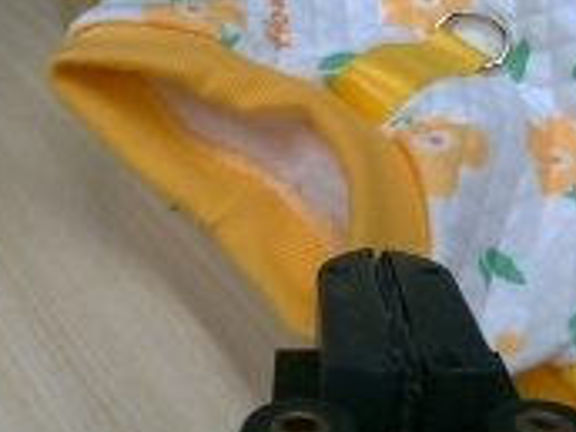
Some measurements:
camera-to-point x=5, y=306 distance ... 20.7 cm.
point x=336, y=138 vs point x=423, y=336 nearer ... Point x=423, y=336.
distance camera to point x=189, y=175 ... 19.2 cm.
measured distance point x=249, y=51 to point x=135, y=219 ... 6.0 cm.
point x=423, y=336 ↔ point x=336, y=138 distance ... 11.2 cm.
